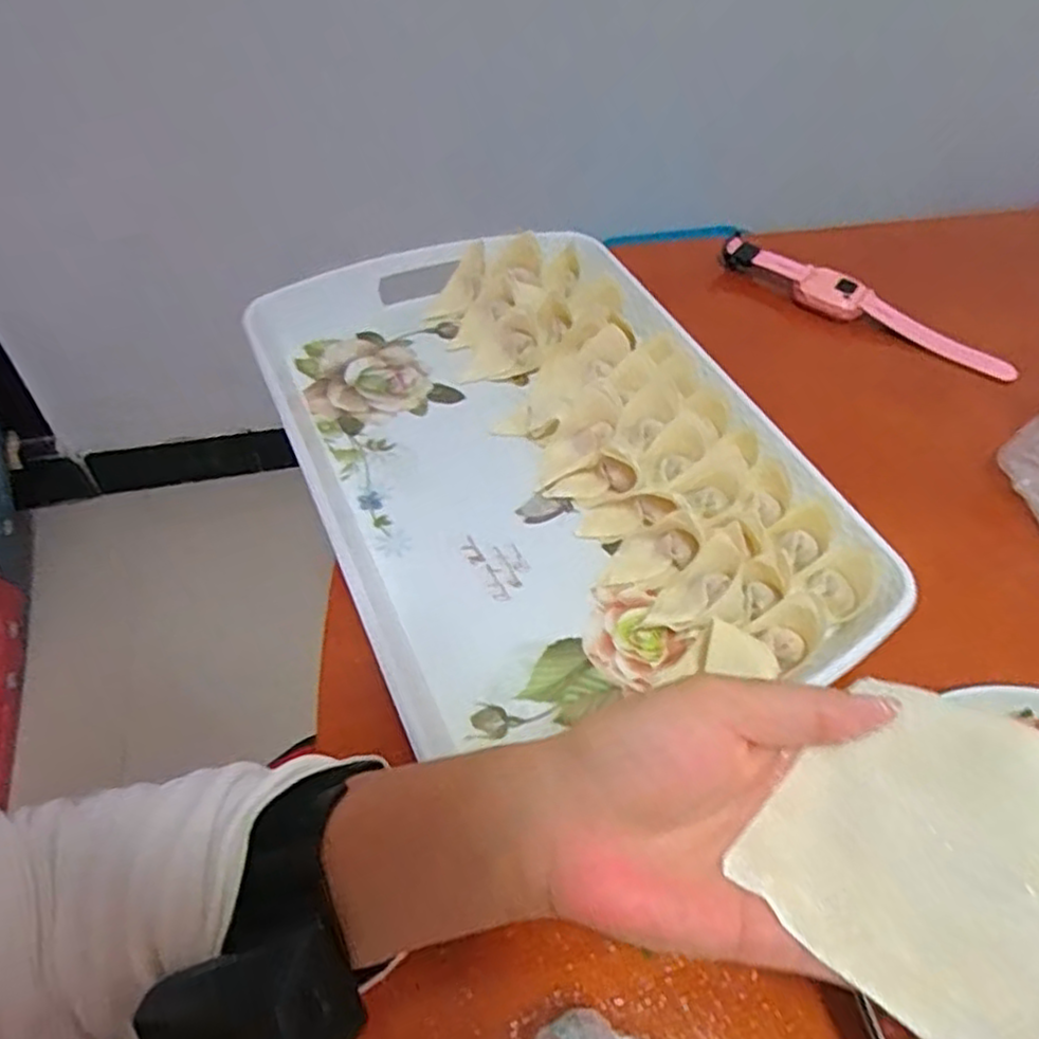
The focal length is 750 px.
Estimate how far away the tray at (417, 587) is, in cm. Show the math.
Edge pixels: (290, 284), (474, 746)
True size ≈ 27.7 cm
Size in the image = √((474 − 290)² + (746 − 284)²) = 497 px
Distance = focal length × true size ÷ size in the image = 750 × 27.7 ÷ 497 = 41.8 cm
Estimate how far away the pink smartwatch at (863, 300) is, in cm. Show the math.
Edge pixels: (723, 247), (1018, 372)
True size ≈ 22.8 cm
Size in the image = √((1018 − 723)² + (372 − 247)²) = 320 px
Distance = focal length × true size ÷ size in the image = 750 × 22.8 ÷ 320 = 53.4 cm
